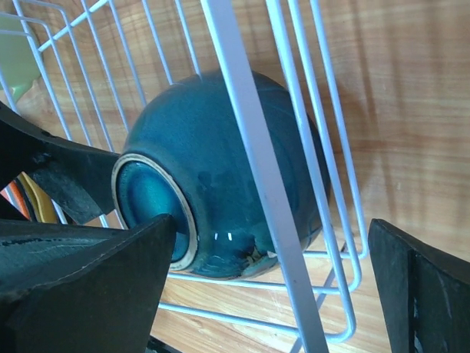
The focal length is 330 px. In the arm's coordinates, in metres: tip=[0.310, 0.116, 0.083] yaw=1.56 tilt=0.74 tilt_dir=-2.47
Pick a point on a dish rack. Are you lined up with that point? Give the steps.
Dish rack: at (312, 338)
Where the gripper would land, going straight down: (270, 222)
Offset right in the picture ≈ 0.042 m
Offset up in the picture ≈ -0.011 m
Picture right, in the arm's axes = (cos(yaw), sin(yaw)) = (cos(1.56), sin(1.56)) = (0.011, 1.000)
Picture up, in the arm's axes = (-sin(yaw), cos(yaw)) = (-1.000, 0.011)
Move = offset right * picture right + offset up * picture up = 0.042 * (0.011, 1.000) + (-0.011) * (-1.000, 0.011) = (0.011, 0.042) m
Goal = tip + move = (0.310, 0.116) + (0.011, 0.042) = (0.321, 0.158) m
Distance to move = sqrt(0.011^2 + 0.042^2) = 0.043 m
Lined up (within 0.02 m)? 0.043 >= 0.02, so no
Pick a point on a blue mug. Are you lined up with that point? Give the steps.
Blue mug: at (182, 176)
Where the gripper would land, going straight down: (270, 222)
Offset right in the picture ≈ -0.029 m
Offset up in the picture ≈ 0.024 m
Picture right, in the arm's axes = (cos(yaw), sin(yaw)) = (cos(1.56), sin(1.56)) = (0.011, 1.000)
Picture up, in the arm's axes = (-sin(yaw), cos(yaw)) = (-1.000, 0.011)
Move = offset right * picture right + offset up * picture up = -0.029 * (0.011, 1.000) + 0.024 * (-1.000, 0.011) = (-0.024, -0.029) m
Goal = tip + move = (0.310, 0.116) + (-0.024, -0.029) = (0.286, 0.087) m
Distance to move = sqrt((-0.024)^2 + (-0.029)^2) = 0.038 m
Lined up (within 0.02 m)? 0.038 >= 0.02, so no
